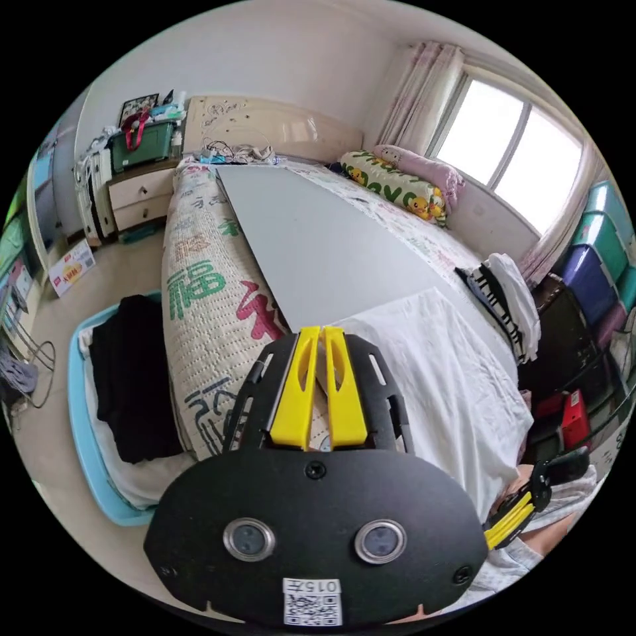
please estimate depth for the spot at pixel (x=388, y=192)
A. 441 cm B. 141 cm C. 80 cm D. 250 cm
B
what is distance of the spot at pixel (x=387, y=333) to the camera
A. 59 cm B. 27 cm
B
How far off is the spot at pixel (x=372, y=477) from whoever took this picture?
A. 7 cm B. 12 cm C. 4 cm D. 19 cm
C
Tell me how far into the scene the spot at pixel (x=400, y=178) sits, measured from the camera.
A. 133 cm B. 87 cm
A
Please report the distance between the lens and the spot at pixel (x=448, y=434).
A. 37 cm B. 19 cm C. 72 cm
B
